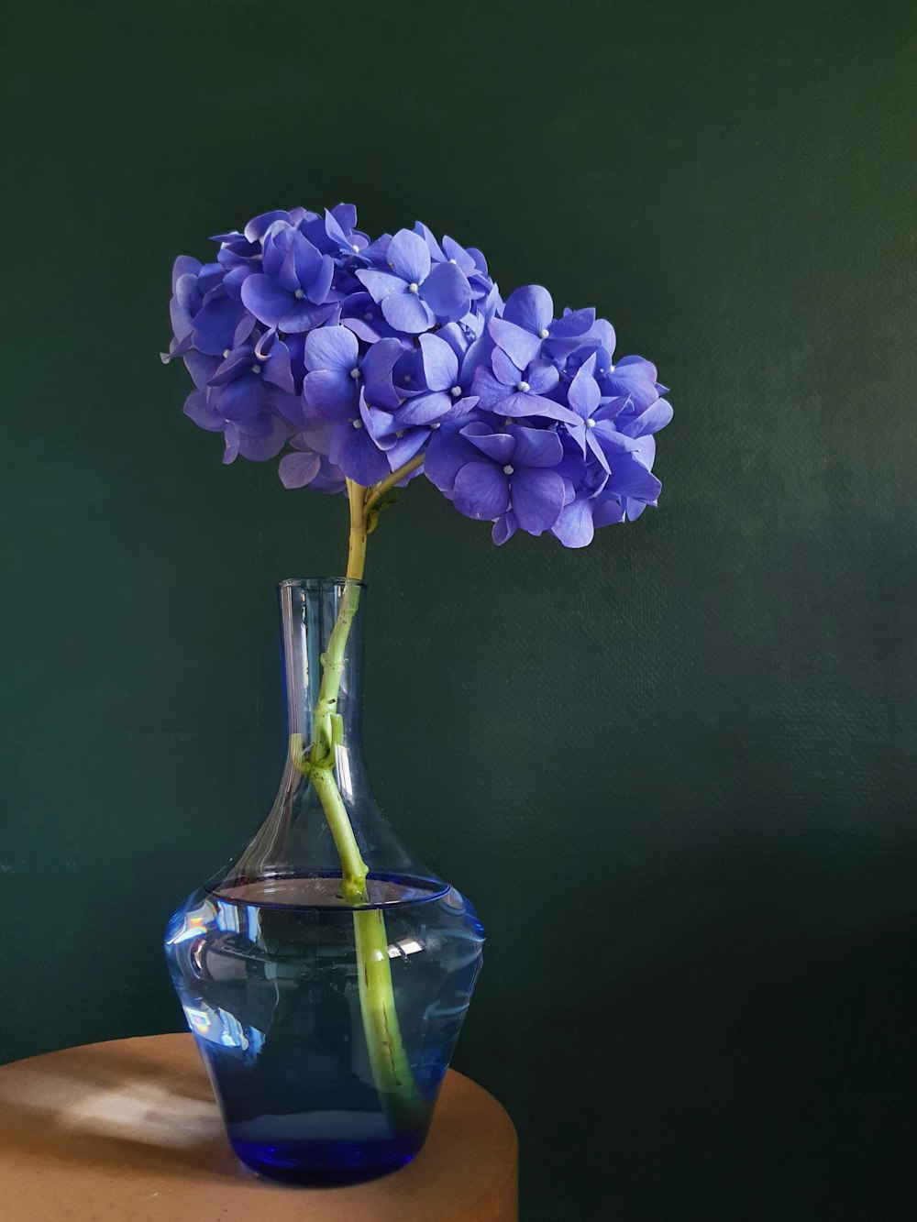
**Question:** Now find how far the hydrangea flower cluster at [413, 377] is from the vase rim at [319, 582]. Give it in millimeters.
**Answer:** 87 mm

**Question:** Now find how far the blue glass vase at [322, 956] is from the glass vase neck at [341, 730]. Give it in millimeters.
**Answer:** 85 mm

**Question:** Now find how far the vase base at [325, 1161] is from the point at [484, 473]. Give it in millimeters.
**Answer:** 243 mm

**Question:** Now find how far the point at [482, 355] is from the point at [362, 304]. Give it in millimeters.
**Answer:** 46 mm

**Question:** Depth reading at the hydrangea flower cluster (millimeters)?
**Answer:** 584 mm

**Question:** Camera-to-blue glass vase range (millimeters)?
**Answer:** 583 mm

